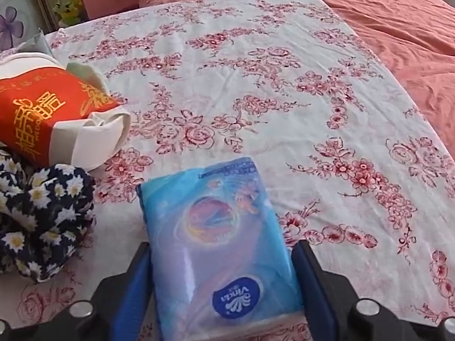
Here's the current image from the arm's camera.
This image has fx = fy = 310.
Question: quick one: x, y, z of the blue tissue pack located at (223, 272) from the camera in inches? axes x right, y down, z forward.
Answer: (0.0, 1.3, 4.1)

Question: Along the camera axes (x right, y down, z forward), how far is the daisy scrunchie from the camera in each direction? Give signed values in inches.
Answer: (-3.1, 0.7, 4.0)

